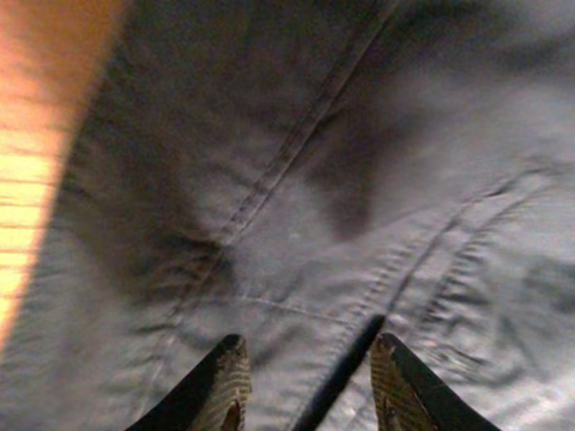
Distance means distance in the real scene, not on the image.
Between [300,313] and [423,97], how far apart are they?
0.244 ft

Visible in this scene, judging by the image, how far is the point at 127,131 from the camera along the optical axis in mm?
90

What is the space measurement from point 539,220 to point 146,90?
0.120 metres

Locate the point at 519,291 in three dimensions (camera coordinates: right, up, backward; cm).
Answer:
(8.2, -2.7, -13.2)

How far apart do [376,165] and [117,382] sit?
110mm

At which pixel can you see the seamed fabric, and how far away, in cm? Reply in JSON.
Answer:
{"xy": [428, 190], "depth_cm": 10.8}

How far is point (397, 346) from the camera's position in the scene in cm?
8.1

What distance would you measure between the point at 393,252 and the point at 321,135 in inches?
1.74

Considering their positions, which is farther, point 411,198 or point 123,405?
point 123,405

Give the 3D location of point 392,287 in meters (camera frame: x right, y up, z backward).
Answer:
(0.034, -0.023, -0.124)

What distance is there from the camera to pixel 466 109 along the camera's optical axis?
98mm

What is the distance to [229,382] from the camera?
0.077 metres

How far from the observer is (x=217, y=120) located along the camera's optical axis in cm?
9.1

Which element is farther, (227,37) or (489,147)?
(489,147)

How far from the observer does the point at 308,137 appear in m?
0.097

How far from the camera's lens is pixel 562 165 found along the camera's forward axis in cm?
11.0

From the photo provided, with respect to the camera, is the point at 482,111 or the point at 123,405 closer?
the point at 482,111

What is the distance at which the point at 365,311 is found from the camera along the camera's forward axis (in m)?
0.127
